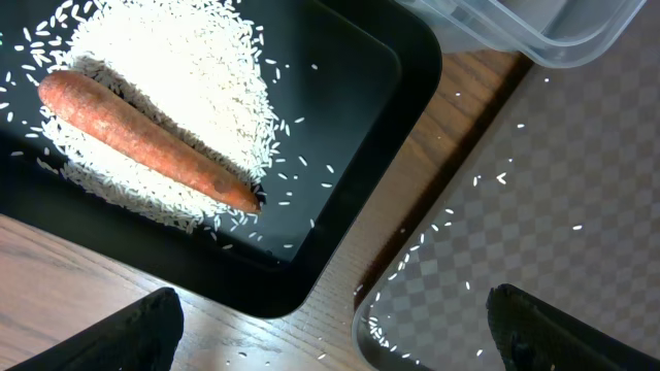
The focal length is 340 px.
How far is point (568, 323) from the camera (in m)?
0.07
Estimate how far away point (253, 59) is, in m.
0.19
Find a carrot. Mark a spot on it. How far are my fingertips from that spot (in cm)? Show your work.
Where the fingertips would meet: pixel (329, 304), depth ~ 9.5 cm
Carrot: pixel (88, 106), depth ~ 16.9 cm
Forward = object depth - fingertip depth = 16.9 - 9.5 = 7.4 cm
Right of the fingertips ~ -12.4 cm
Down from the fingertips ~ -7.4 cm
Straight-line distance = sqrt(forward**2 + right**2 + down**2) = sqrt(7.4**2 + (-12.4)**2 + (-7.4)**2) = 16.2 cm
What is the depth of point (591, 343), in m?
0.06
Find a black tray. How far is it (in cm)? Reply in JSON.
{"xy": [361, 98], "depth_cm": 20.6}
